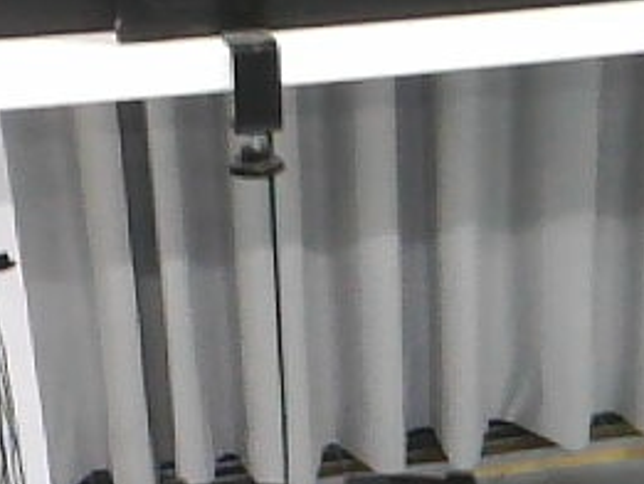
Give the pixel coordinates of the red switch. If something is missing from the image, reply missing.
missing
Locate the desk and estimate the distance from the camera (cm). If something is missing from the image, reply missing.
593,18, 79 cm
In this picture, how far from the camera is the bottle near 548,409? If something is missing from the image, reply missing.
missing
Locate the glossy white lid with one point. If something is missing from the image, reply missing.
missing
